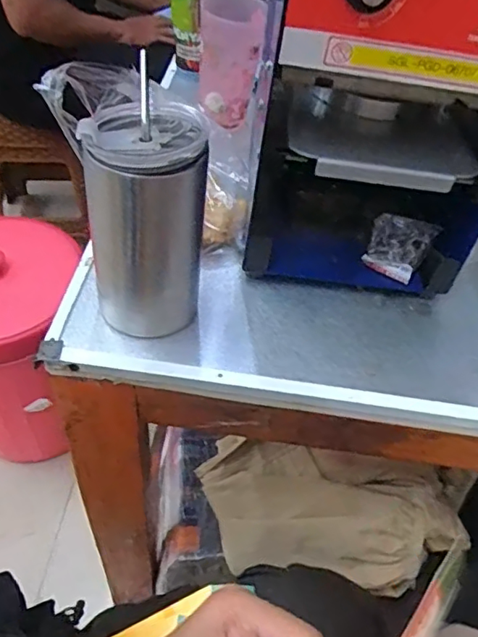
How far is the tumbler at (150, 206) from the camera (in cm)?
43.4
